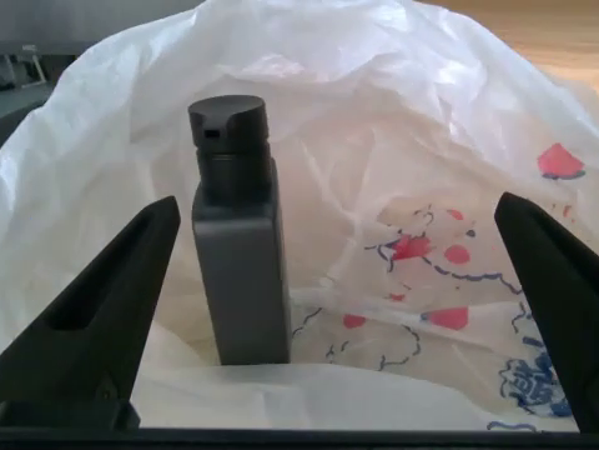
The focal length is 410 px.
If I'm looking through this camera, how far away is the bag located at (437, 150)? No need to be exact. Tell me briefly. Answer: It's about 0.28 m away.
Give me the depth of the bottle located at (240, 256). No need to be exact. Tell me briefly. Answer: Roughly 0.16 m from the viewpoint.
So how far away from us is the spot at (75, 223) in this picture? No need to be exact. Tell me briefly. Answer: It's about 0.16 m away.
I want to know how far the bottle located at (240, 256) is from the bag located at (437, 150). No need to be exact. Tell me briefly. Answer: About 0.18 m.
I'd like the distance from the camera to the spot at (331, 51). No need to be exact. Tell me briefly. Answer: The camera is 0.23 m from the spot at (331, 51).
